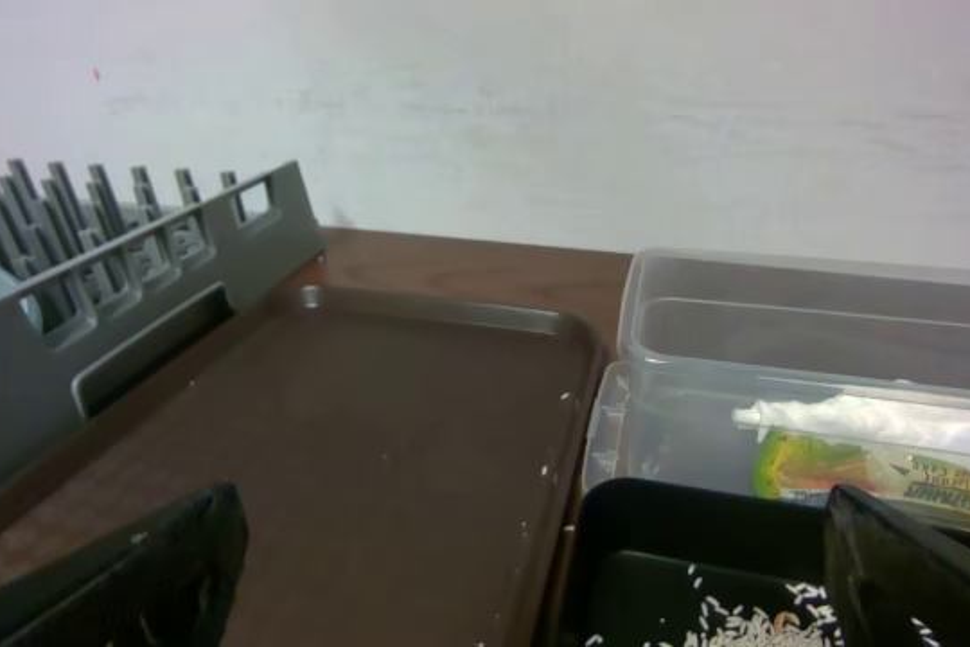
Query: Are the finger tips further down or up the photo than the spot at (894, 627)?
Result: up
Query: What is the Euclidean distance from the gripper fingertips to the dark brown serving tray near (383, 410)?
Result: 12.2 inches
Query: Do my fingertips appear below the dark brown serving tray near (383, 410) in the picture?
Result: yes
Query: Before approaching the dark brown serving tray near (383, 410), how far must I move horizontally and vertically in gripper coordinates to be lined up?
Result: 3.8 inches left / 5.7 inches down
